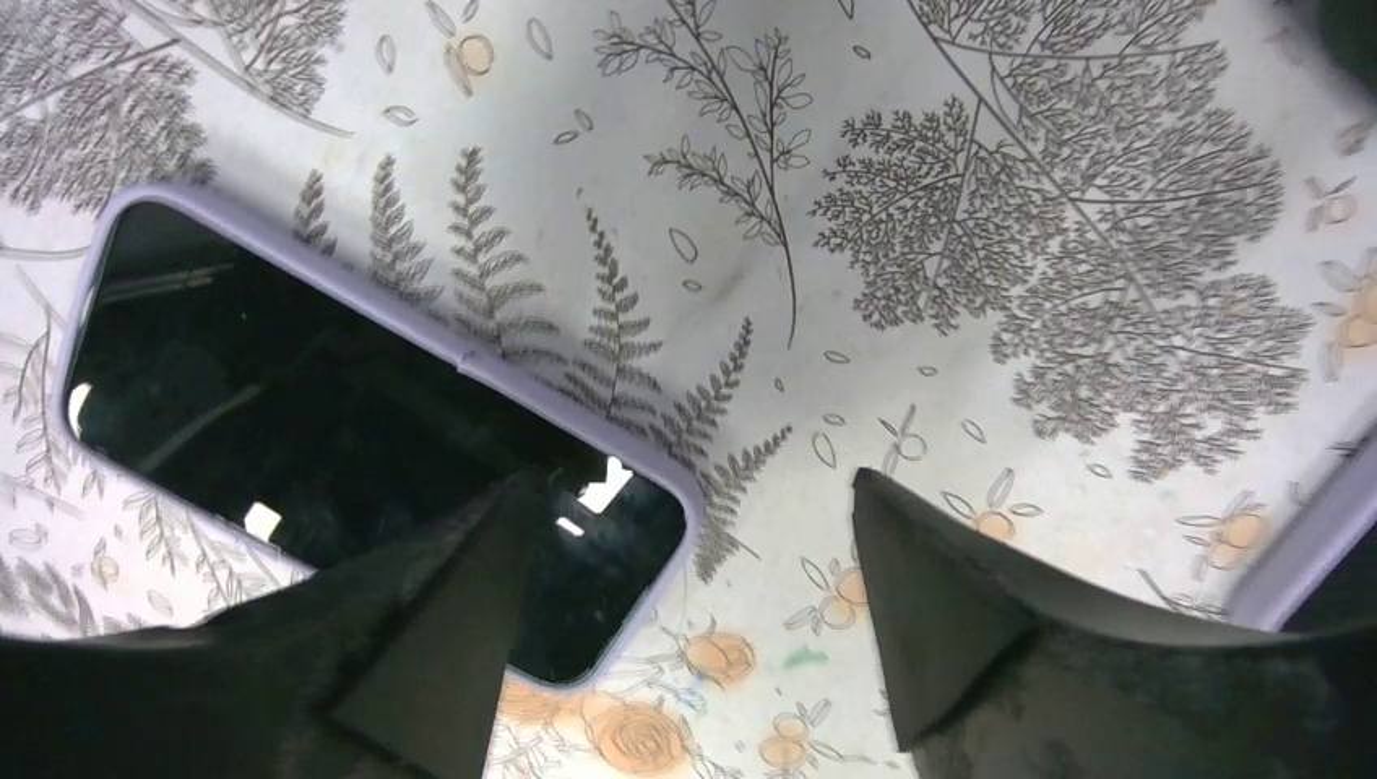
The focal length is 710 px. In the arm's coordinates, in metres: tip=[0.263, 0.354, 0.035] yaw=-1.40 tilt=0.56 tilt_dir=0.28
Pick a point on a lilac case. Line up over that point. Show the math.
Lilac case: at (255, 234)
Where the gripper would land: (699, 440)
Offset right in the picture ≈ -0.098 m
Offset up in the picture ≈ 0.051 m
Picture right, in the arm's axes = (cos(yaw), sin(yaw)) = (cos(-1.40), sin(-1.40)) = (0.170, -0.985)
Picture up, in the arm's axes = (-sin(yaw), cos(yaw)) = (0.985, 0.170)
Move = offset right × picture right + offset up × picture up = -0.098 × (0.170, -0.985) + 0.051 × (0.985, 0.170) = (0.034, 0.105) m
Target = tip + move = (0.263, 0.354) + (0.034, 0.105) = (0.297, 0.459) m
Length of the move = √(0.034² + 0.105²) = 0.110 m
Already lined up (within 0.02 m)? 0.110 ≥ 0.02, so no
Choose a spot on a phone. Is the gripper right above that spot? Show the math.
Phone: at (270, 390)
Where the gripper would land: (699, 440)
Offset right in the picture ≈ -0.100 m
Offset up in the picture ≈ 0.016 m
Picture right, in the arm's axes = (cos(yaw), sin(yaw)) = (cos(-1.40), sin(-1.40)) = (0.170, -0.985)
Picture up, in the arm's axes = (-sin(yaw), cos(yaw)) = (0.985, 0.170)
Move = offset right × picture right + offset up × picture up = -0.100 × (0.170, -0.985) + 0.016 × (0.985, 0.170) = (-0.001, 0.101) m
Target = tip + move = (0.263, 0.354) + (-0.001, 0.101) = (0.262, 0.455) m
Length of the move = √((-0.001)² + 0.101²) = 0.101 m
Lined up (within 0.02 m)? 0.101 ≥ 0.02, so no
